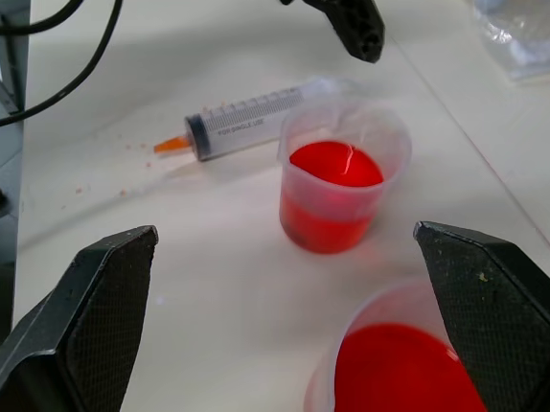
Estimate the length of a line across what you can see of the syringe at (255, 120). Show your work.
Actual size ≈ 3.6 cm
Edge pixels: (249, 99), (262, 142)
Size in the image = √((262 - 249)² + (142 - 99)²) = 45 px
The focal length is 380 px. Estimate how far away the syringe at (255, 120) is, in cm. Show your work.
Distance from the camera = focal length × actual size / size in the image = 380 × 3.6 / 45 = 30.4 cm
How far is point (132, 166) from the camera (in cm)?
31.5
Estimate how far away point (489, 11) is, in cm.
45.2
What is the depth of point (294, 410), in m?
0.22
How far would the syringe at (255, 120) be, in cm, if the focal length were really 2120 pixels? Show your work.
Distance from the camera = focal length × actual size / size in the image = 2120 × 3.6 / 45 = 169.6 cm
